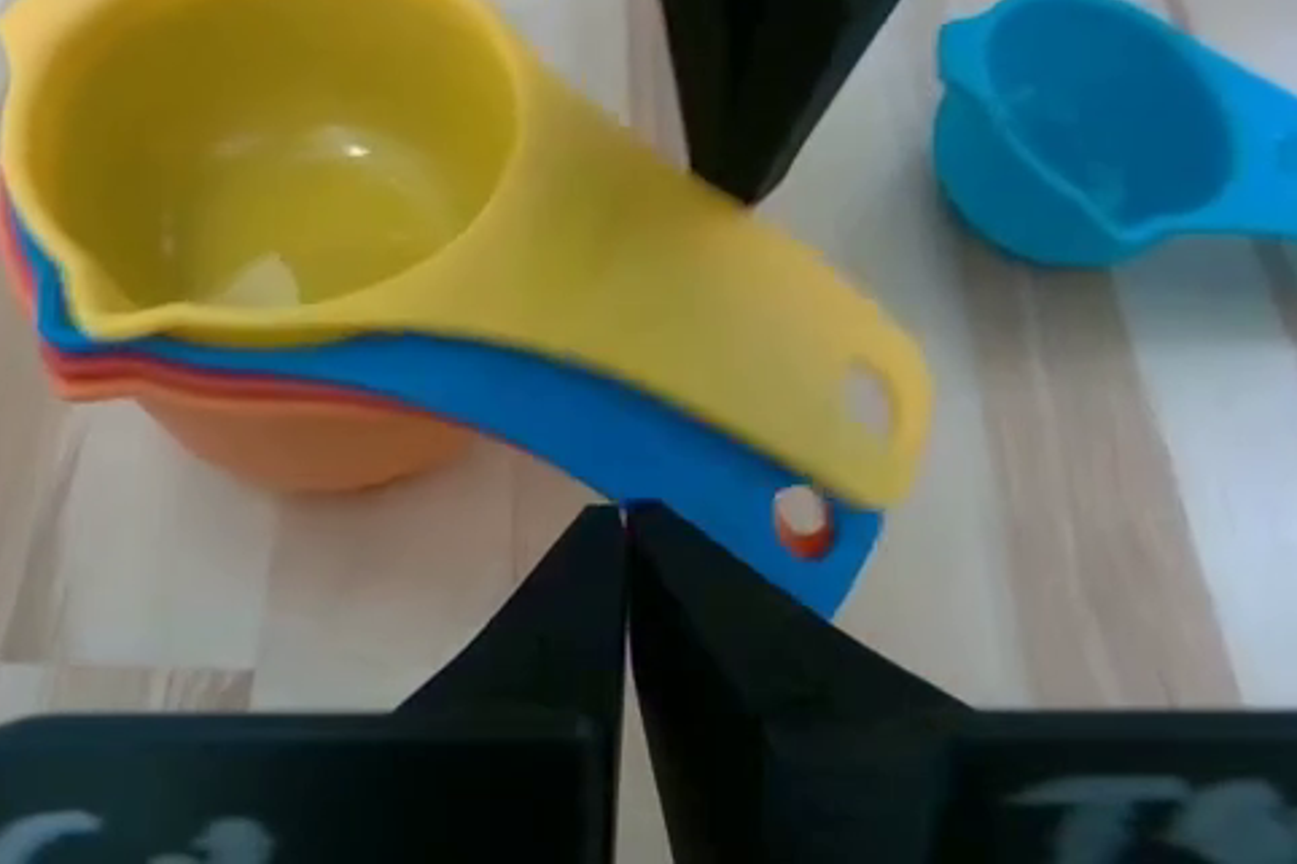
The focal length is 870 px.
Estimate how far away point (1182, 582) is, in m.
0.169
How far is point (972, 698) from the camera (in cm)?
15.7
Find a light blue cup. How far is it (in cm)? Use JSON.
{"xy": [1120, 141], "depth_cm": 19.0}
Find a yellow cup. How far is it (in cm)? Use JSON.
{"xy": [308, 165], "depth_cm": 15.5}
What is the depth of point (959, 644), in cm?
16.1
